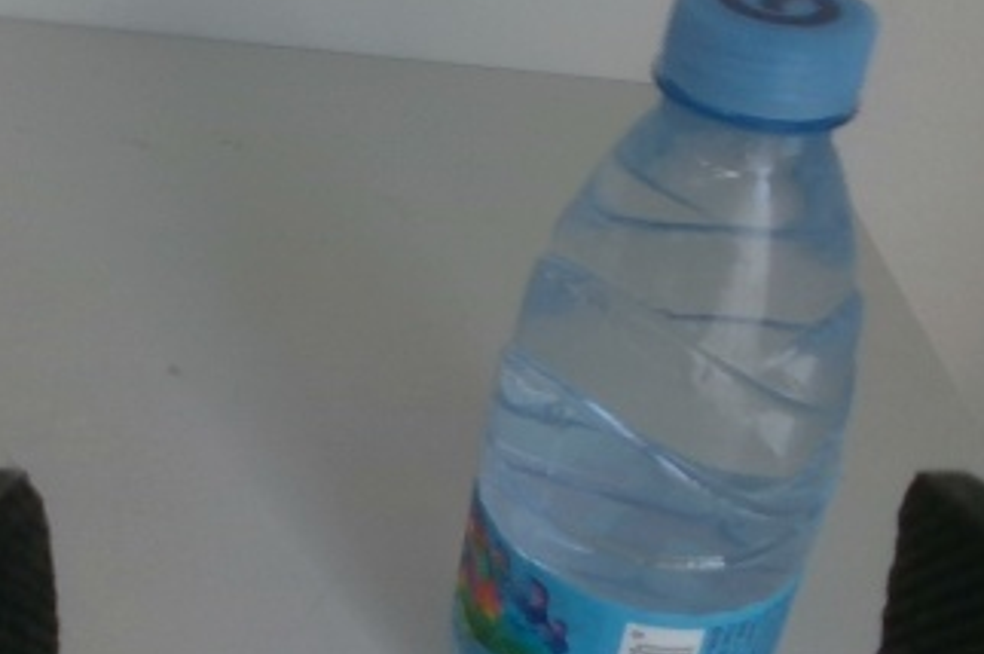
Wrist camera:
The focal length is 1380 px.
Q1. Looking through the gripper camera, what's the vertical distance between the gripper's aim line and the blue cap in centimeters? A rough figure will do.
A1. Up: 2 cm.

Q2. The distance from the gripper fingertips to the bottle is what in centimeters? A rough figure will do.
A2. 13 cm.

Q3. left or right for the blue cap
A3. Right.

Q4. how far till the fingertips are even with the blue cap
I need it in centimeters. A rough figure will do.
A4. 10 cm.

